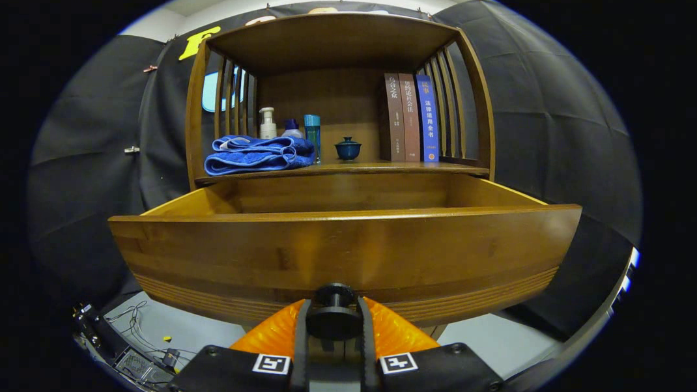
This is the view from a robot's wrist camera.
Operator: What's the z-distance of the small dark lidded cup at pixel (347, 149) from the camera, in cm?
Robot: 53.7 cm
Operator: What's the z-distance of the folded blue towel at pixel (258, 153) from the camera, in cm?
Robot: 32.5 cm
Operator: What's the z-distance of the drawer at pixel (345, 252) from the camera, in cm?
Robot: 13.9 cm
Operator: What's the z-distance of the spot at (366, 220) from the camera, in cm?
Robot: 13.5 cm
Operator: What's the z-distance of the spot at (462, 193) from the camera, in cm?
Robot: 37.7 cm
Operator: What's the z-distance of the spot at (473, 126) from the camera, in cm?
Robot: 85.5 cm
